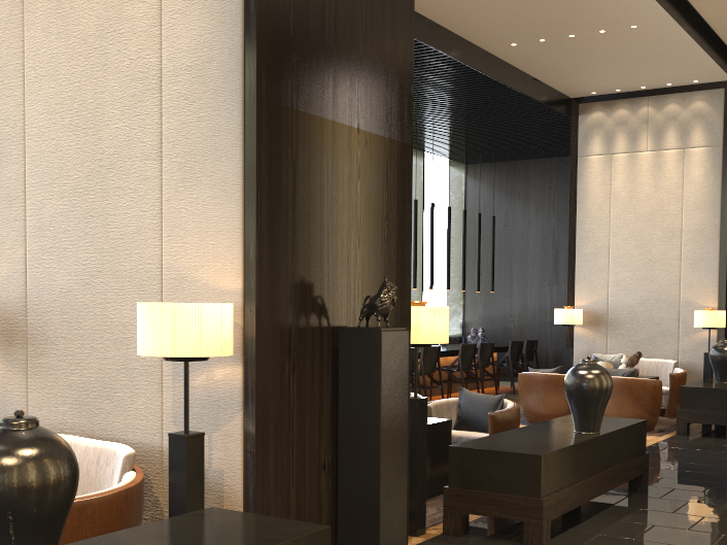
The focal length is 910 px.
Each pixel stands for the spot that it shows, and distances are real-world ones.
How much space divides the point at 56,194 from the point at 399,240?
171cm

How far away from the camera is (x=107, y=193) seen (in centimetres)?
442

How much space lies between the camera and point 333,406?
169 inches

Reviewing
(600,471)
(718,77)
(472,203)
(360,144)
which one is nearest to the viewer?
(360,144)

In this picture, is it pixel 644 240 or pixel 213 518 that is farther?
pixel 644 240

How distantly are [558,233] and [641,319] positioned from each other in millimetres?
4119

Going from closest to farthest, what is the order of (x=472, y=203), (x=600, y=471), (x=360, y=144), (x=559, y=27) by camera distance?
(x=360, y=144) < (x=600, y=471) < (x=559, y=27) < (x=472, y=203)

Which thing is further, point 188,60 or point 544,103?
point 544,103

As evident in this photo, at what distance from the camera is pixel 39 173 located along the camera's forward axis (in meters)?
4.70

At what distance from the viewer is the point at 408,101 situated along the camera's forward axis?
4.90 metres

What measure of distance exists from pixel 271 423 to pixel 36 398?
146cm

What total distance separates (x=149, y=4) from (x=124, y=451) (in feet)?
6.57

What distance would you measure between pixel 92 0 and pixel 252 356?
1923 mm

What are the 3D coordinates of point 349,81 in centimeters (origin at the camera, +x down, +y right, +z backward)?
(-90, -6, -445)

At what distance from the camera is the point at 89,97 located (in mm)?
4508

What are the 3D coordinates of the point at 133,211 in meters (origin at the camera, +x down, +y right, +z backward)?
(-0.27, -1.06, -4.32)

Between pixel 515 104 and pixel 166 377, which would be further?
pixel 515 104

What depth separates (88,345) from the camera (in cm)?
447

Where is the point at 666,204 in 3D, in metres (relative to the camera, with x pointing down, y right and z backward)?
(-0.88, 3.93, -11.74)

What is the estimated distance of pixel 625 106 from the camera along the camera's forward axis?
1211 centimetres

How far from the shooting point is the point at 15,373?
4776mm

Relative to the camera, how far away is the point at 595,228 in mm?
12263

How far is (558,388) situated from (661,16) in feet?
12.9
